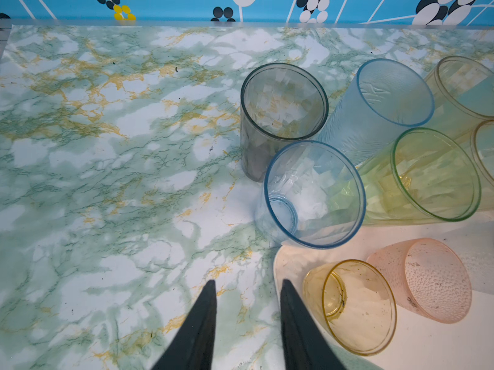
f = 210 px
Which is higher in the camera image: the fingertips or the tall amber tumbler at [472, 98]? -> the tall amber tumbler at [472, 98]
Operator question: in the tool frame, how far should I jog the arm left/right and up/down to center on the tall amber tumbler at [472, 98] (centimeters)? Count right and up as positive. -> [28.1, 4.8]
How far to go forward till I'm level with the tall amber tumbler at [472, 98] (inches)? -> 7.9
